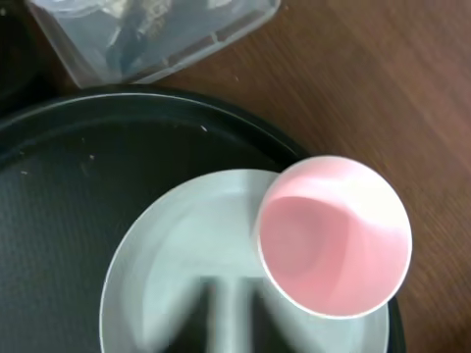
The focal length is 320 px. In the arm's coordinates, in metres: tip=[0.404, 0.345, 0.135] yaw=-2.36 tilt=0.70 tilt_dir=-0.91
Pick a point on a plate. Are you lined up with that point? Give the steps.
Plate: at (186, 248)
Going straight down, the gripper lands at: (210, 275)
Offset right in the image: about -0.017 m
Offset up in the image: about 0.018 m
Image right, in the arm's axes = (cos(yaw), sin(yaw)) = (cos(-2.36), sin(-2.36)) = (-0.710, -0.704)
Image up, in the arm's axes = (-sin(yaw), cos(yaw)) = (0.704, -0.710)
Move = offset right * image right + offset up * image up = -0.017 * (-0.710, -0.704) + 0.018 * (0.704, -0.710) = (0.025, -0.001) m
Goal = tip + move = (0.404, 0.345) + (0.025, -0.001) = (0.429, 0.344) m
Length of the move = sqrt(0.025^2 + (-0.001)^2) = 0.025 m
Lined up (within 0.02 m)? 0.025 >= 0.02, so no
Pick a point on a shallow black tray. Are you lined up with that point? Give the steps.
Shallow black tray: at (36, 192)
Going straight down, the gripper lands at: (210, 275)
Offset right in the image: about -0.127 m
Offset up in the image: about 0.057 m
Image right, in the arm's axes = (cos(yaw), sin(yaw)) = (cos(-2.36), sin(-2.36)) = (-0.710, -0.704)
Image up, in the arm's axes = (-sin(yaw), cos(yaw)) = (0.704, -0.710)
Move = offset right * image right + offset up * image up = -0.127 * (-0.710, -0.704) + 0.057 * (0.704, -0.710) = (0.130, 0.049) m
Goal = tip + move = (0.404, 0.345) + (0.130, 0.049) = (0.534, 0.394) m
Length of the move = sqrt(0.130^2 + 0.049^2) = 0.139 m
Lined up (within 0.02 m)? 0.139 >= 0.02, so no
